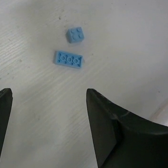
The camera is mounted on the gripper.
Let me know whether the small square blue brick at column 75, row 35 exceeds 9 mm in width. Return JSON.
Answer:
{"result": true}
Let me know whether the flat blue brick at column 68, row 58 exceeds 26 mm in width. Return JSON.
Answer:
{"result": false}
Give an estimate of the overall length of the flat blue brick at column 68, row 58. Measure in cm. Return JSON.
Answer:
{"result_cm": 3.4}
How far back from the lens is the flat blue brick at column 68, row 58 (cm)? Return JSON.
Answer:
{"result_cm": 21.9}
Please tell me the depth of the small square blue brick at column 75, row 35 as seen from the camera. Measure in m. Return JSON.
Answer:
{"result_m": 0.217}
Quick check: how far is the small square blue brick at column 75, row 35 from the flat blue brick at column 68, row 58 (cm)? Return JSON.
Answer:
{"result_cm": 2.9}
